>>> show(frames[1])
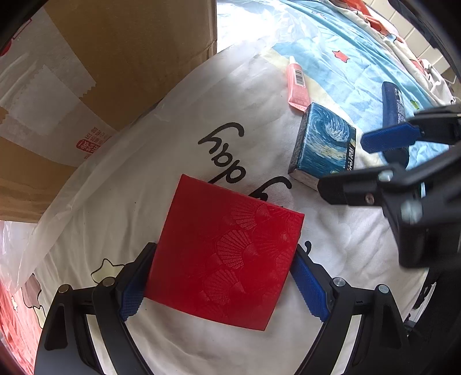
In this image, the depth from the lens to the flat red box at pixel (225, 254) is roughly 3.4 inches.
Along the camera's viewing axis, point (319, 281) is 2.7 inches out.
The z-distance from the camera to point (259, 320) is 3.2 inches.
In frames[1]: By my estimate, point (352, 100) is 5.3 inches from the camera.
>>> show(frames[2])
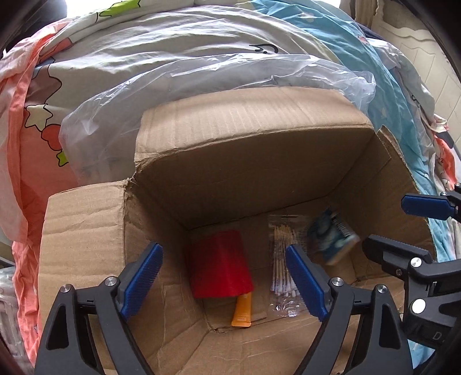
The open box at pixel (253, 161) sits 5.8 inches from the camera.
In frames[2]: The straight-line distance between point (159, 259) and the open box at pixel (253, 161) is 4.2 inches.
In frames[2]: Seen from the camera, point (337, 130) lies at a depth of 5.1 inches.
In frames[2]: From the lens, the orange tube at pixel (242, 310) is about 7.4 inches away.
